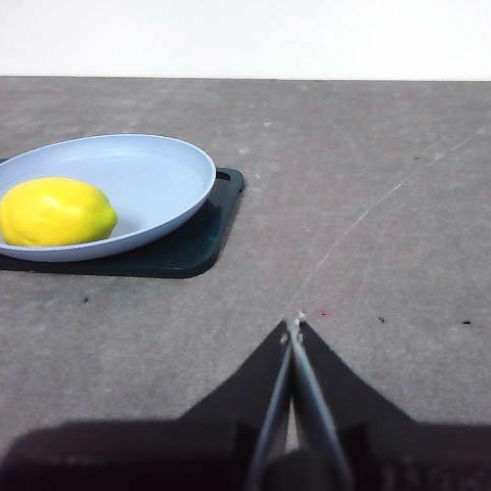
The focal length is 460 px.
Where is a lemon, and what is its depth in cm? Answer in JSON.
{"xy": [46, 210], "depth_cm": 30.1}
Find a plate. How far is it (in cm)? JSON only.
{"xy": [155, 179], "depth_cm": 42.5}
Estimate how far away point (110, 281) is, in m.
0.330
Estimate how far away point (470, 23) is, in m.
0.668
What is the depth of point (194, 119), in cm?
58.9
